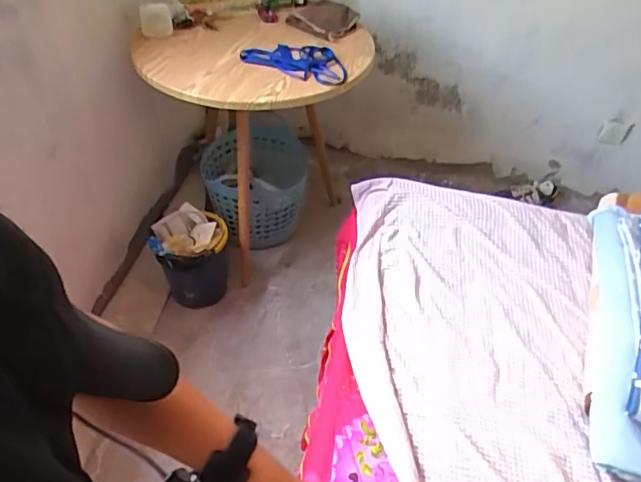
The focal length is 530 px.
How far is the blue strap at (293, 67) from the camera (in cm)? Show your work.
Opposite edges: (240, 52), (347, 75)
True size ≈ 29.4 cm
Size in pixels = √((347 - 240)² + (75 - 52)²) = 109 px
Distance = focal length · true size / size in pixels = 530 · 29.4 / 109 = 143.0 cm
